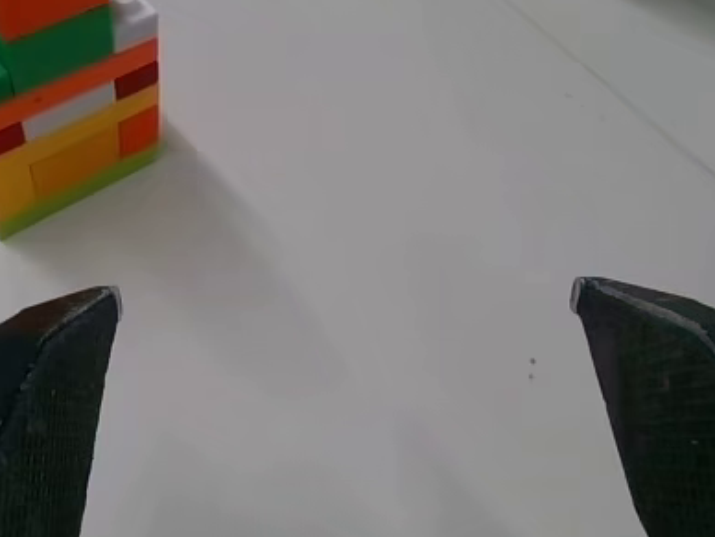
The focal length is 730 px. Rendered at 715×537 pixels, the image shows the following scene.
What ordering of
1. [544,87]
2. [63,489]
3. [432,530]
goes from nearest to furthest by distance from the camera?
1. [63,489]
2. [432,530]
3. [544,87]

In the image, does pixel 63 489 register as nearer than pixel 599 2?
Yes

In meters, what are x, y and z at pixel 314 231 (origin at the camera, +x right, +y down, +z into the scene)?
(-0.015, -0.012, 0.247)

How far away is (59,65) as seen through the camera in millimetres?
183

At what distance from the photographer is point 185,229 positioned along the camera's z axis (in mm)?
235

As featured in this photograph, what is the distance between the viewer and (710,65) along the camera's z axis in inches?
14.04

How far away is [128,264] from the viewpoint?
223 millimetres

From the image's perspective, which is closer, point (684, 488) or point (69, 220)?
point (684, 488)

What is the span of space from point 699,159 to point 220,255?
0.686ft

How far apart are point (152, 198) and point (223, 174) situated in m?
0.027

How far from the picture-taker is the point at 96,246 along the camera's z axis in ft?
0.735

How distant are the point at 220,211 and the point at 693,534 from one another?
18.8cm

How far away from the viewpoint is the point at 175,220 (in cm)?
23.6

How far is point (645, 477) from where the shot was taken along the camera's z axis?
0.290 feet

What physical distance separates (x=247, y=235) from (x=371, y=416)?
72 mm

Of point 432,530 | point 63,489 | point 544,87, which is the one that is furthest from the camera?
point 544,87

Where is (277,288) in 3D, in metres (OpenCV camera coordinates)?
(-0.026, 0.007, 0.232)

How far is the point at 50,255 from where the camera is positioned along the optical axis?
21.9 cm

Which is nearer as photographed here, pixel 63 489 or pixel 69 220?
pixel 63 489

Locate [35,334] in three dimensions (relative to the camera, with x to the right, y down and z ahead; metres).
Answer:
(-0.034, 0.007, 0.074)

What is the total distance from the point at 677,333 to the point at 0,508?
0.228 feet

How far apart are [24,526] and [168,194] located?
185 mm

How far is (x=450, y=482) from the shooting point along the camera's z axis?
0.676ft
